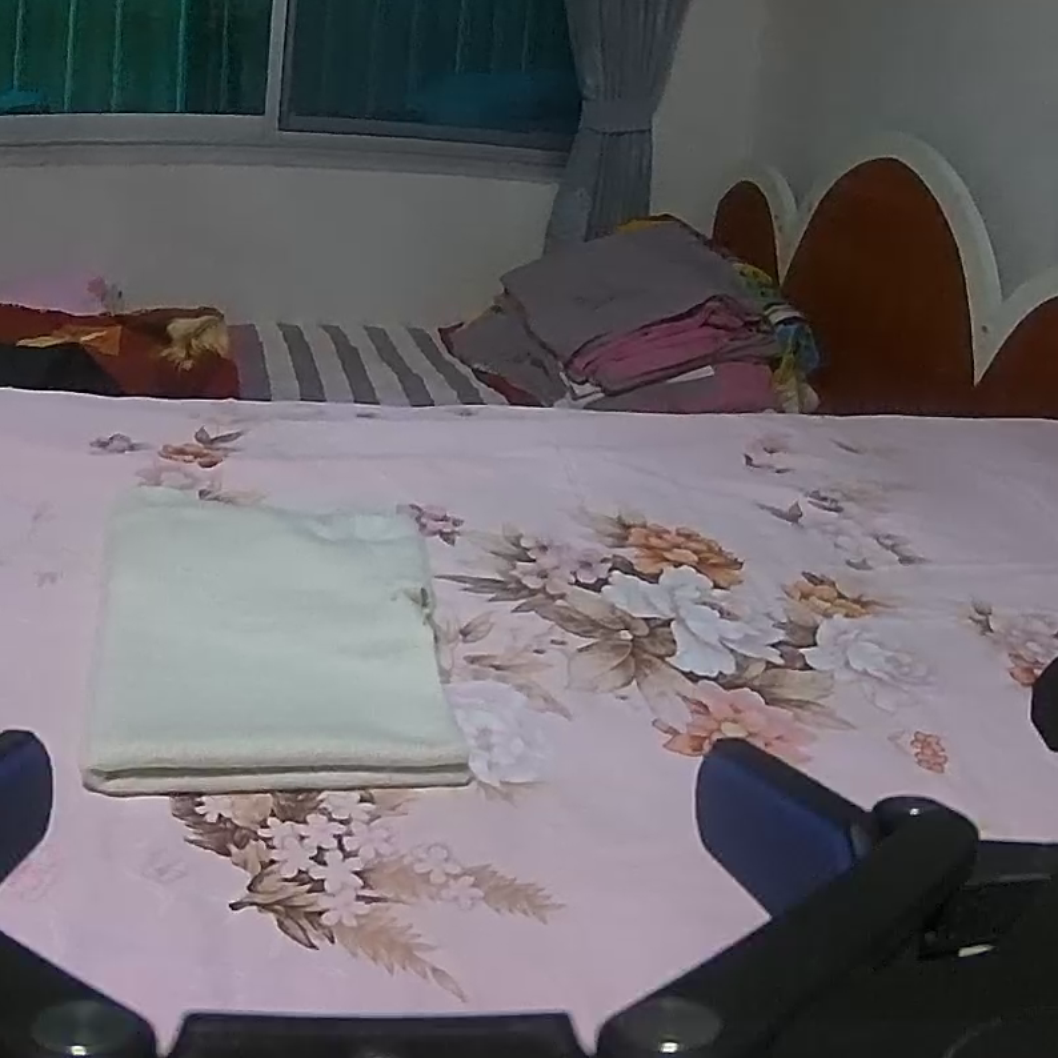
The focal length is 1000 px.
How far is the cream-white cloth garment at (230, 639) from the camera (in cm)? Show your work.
Actual span ≈ 16.5 cm
Opposite edges: (95, 642), (436, 635)
Span in pixels = √((436 − 95)² + (642 − 635)²) = 341 px
Depth = focal length × actual span / span in pixels = 1000 × 16.5 / 341 = 48.4 cm
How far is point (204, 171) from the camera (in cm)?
217.3
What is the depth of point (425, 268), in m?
2.347
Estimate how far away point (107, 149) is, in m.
2.109
